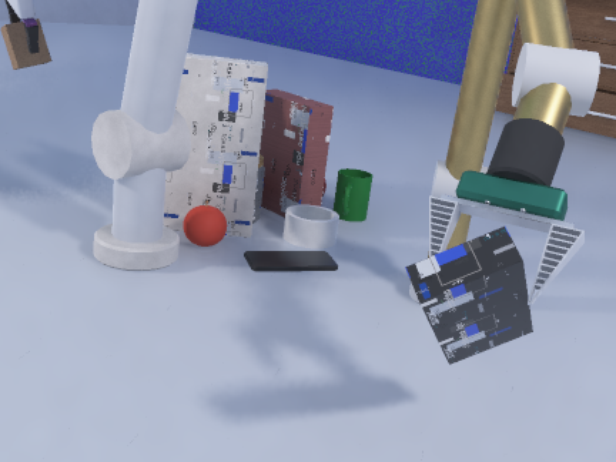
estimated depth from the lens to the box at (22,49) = 120 cm.
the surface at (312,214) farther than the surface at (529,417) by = 49 cm.
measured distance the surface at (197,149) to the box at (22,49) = 33 cm.
